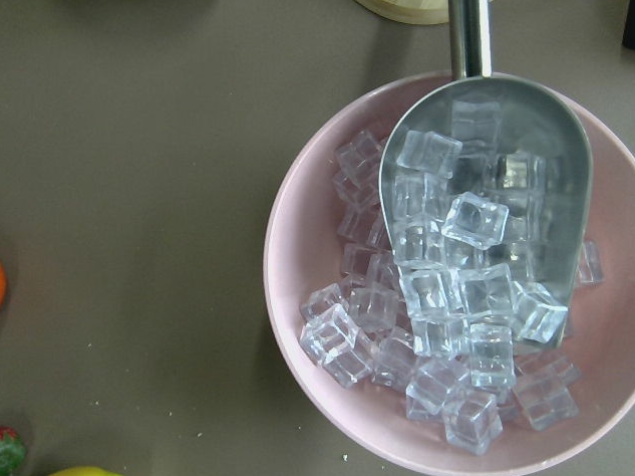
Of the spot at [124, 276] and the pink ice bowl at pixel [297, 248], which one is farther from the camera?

The spot at [124, 276].

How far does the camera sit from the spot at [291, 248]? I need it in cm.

25cm.

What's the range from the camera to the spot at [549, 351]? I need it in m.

0.25m.

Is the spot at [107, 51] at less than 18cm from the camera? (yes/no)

No.

